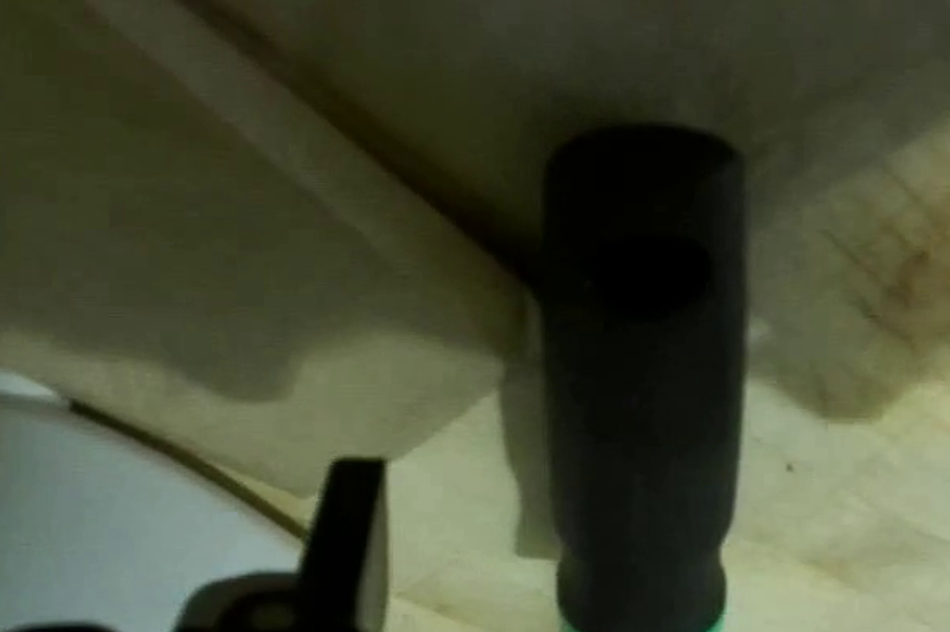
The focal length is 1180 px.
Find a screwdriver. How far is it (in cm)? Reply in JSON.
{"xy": [642, 196], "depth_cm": 13.7}
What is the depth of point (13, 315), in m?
0.181
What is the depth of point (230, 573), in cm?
20.3
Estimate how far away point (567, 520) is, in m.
0.191
